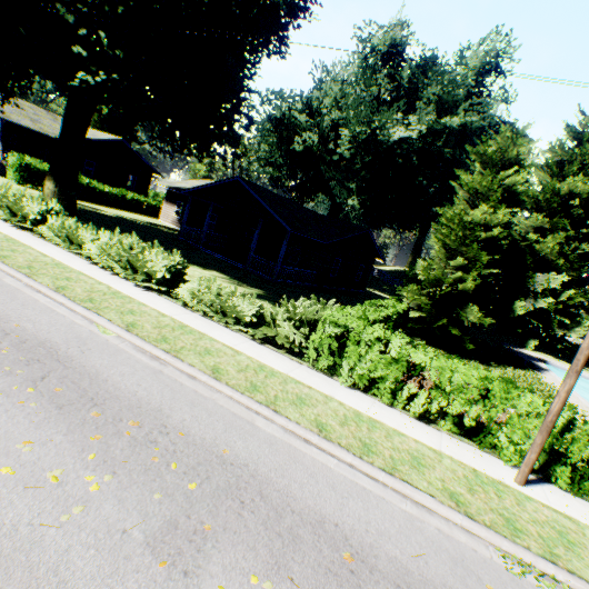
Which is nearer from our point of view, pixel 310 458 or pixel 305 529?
pixel 305 529

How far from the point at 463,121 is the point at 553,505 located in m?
33.6

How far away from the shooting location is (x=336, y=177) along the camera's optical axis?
124 ft

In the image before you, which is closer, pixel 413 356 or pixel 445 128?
pixel 413 356

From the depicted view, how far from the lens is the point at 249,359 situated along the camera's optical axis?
9.26 meters

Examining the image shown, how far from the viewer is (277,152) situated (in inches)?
1535

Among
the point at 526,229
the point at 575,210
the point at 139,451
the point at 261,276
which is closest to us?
the point at 139,451

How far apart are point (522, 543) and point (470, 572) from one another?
1431 millimetres

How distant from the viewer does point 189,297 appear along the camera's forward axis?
12178 mm

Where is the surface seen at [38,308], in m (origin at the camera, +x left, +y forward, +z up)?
(5.94, 8.64, -0.35)

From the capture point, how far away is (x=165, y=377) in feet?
24.0

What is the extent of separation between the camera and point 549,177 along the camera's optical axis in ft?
115

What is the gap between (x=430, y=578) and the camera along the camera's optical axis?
435 centimetres

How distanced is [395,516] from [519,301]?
1390 inches

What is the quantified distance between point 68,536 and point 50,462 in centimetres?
113

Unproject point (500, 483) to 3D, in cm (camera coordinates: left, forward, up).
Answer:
(-425, 696, -390)

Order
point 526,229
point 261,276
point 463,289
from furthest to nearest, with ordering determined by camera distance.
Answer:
point 526,229
point 261,276
point 463,289

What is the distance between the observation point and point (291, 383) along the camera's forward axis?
338 inches

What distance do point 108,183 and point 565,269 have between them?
47.5m

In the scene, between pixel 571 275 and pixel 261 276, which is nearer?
pixel 261 276

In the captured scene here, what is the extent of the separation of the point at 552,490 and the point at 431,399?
3173 millimetres

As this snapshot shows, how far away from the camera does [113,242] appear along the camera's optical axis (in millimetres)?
13682

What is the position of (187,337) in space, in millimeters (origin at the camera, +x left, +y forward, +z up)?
(2772, 9426, -1138)
